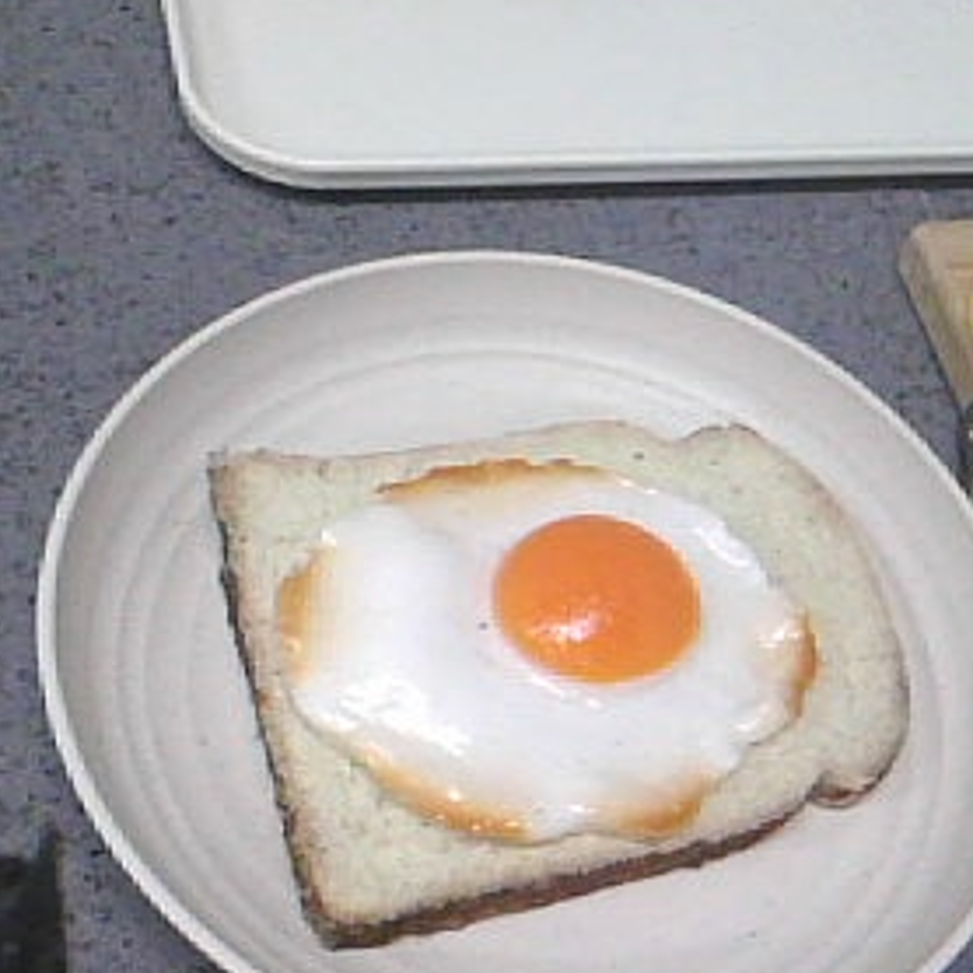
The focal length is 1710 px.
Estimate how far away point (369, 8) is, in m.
0.480
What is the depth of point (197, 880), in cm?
30.5
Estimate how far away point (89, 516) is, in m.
0.333
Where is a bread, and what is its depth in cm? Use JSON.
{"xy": [386, 876], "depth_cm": 30.6}
